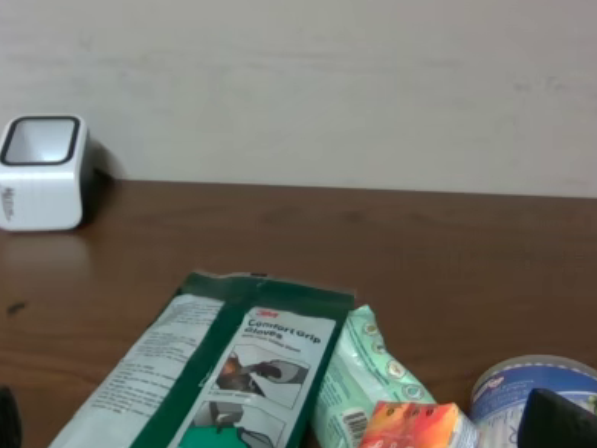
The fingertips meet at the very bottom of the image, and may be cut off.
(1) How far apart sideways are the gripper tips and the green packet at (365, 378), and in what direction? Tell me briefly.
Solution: Estimate: 6.1 centimeters right.
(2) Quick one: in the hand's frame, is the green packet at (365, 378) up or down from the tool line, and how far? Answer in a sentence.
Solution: The gripper should go 12.6 centimeters down.
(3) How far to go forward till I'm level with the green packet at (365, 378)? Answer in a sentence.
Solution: I'd say 17.3 centimeters.
